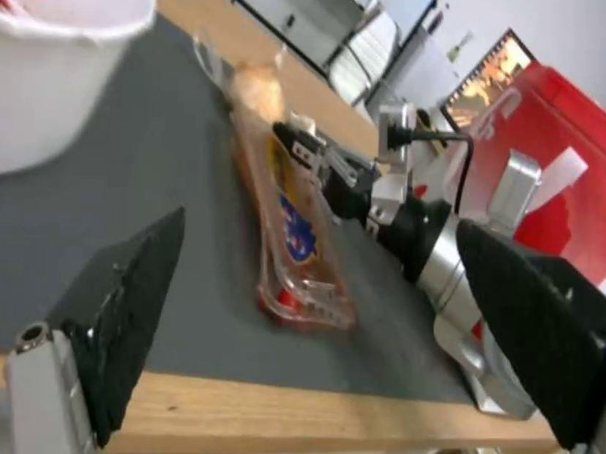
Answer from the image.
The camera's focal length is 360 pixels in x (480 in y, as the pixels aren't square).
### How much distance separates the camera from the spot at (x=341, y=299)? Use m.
approximately 0.325 meters

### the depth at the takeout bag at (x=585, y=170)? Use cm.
approximately 39.2 centimeters

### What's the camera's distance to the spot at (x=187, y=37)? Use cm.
approximately 48.1 centimeters

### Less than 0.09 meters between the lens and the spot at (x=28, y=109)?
no

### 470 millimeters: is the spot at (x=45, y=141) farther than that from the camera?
no

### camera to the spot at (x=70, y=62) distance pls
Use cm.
approximately 17.5 centimeters

